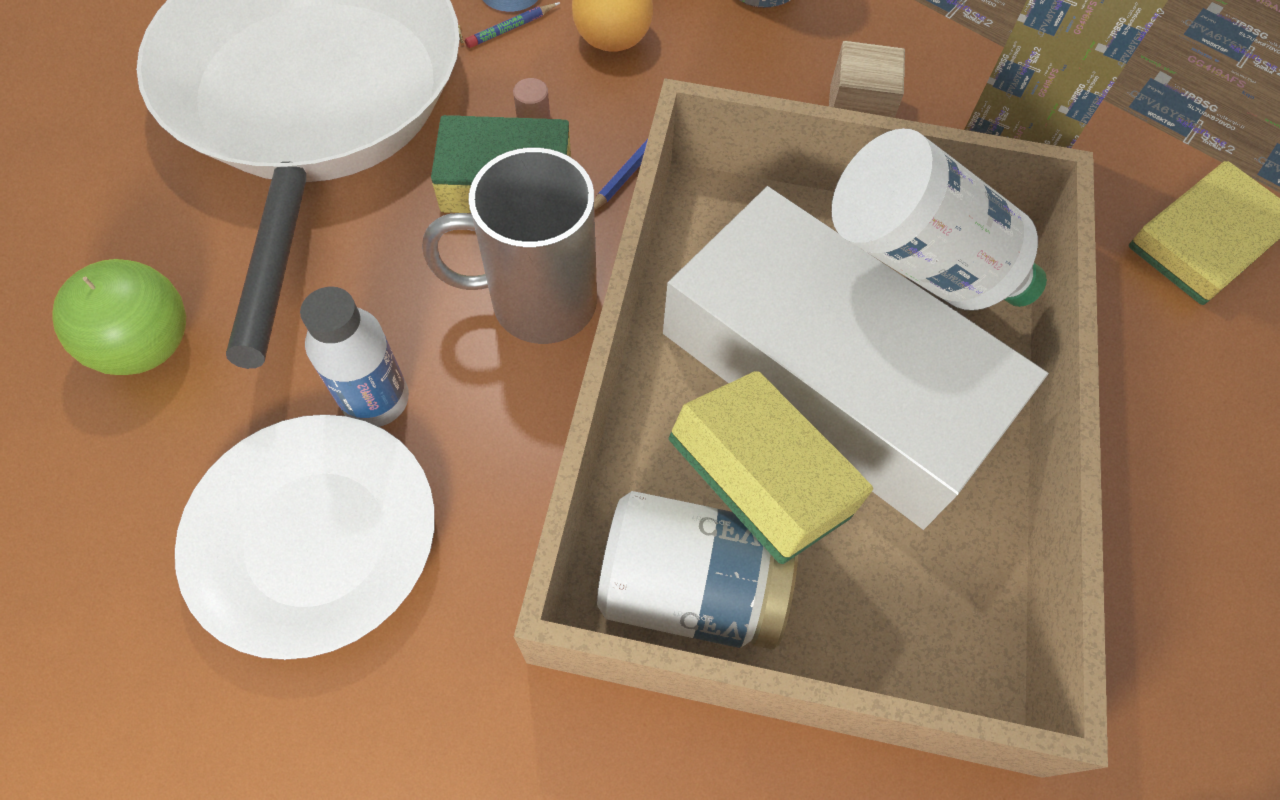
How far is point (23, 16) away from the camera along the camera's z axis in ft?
2.463

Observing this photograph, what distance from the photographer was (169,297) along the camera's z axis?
0.576 m

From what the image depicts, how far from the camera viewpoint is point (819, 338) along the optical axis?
21.67 inches

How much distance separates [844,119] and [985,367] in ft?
0.667

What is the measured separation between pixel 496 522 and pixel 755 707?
193 millimetres

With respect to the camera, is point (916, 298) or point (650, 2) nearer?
point (916, 298)

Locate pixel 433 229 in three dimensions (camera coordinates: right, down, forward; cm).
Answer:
(-12.7, -10.5, 55.1)

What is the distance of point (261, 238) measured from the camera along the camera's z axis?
0.586 metres

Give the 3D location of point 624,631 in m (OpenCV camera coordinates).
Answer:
(-0.009, 0.138, 0.532)

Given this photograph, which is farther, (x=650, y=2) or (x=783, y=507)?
(x=650, y=2)

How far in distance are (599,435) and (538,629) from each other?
14.8cm

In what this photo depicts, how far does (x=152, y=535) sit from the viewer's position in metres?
0.554

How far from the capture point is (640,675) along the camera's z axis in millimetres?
482

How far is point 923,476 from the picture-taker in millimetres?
519

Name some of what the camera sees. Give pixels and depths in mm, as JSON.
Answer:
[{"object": "bottle", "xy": [353, 357], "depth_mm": 518}, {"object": "sponge", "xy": [769, 465], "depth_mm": 480}]

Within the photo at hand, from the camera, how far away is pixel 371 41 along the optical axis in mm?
742

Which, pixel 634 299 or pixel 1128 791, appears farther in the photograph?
pixel 634 299

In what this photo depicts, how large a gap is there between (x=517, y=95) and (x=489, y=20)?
12.1 cm
